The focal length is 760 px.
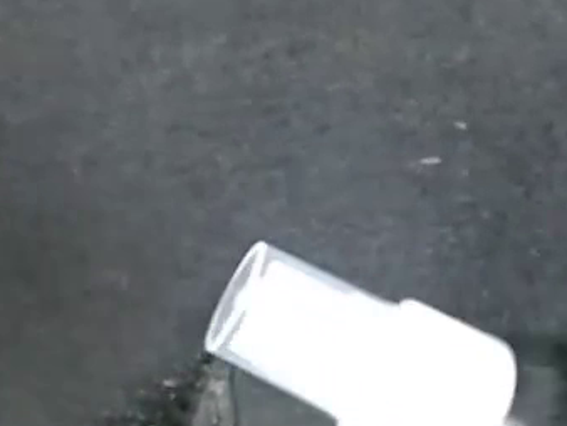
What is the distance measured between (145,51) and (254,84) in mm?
15

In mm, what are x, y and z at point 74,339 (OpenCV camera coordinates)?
(-35, 21, 127)

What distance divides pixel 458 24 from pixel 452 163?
21mm

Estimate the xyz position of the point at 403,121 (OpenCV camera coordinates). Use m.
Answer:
(0.017, -0.013, 0.111)

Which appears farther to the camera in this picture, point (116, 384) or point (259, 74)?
point (116, 384)

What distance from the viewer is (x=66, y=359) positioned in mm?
129

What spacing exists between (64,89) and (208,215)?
1.09 inches

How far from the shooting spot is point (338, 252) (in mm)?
122

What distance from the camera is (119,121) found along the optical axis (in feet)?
0.355

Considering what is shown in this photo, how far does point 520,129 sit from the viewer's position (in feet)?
0.373

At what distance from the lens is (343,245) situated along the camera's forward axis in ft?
0.399

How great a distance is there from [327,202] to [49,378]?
58 mm

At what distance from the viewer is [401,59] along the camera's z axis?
0.350 ft

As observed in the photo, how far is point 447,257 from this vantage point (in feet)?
0.409

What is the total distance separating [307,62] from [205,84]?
1.4 cm

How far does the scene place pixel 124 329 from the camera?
127mm

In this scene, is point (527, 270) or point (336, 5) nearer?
point (336, 5)

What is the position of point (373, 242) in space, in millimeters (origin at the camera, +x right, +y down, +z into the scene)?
(14, 5, 122)

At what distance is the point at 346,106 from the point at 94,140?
0.119 ft

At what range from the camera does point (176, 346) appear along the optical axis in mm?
129

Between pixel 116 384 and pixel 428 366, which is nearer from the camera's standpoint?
pixel 428 366
